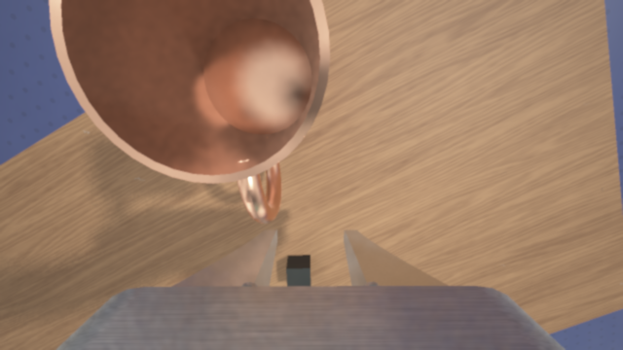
> Estimate how far from the lens pixel column 439, row 210 is. (Unit: cm) Spell it out.
Twenty centimetres.
> Give me the range from the camera to the block near column 298, row 270. (Unit: cm) Spell it out.
Nineteen centimetres.
> Camera-to-pixel column 237, row 103 range (cm)? Spell it out.
Sixteen centimetres.
> So how far away from us is pixel column 586, row 87 in this picture (cm)? Spell it out.
Seventeen centimetres.
> Estimate depth: the mug near column 200, row 84. (Unit: cm) Spell it out.
Fifteen centimetres.
> The block near column 298, row 270 to the mug near column 200, row 84, how far (cm)? Spell it out.
Sixteen centimetres.
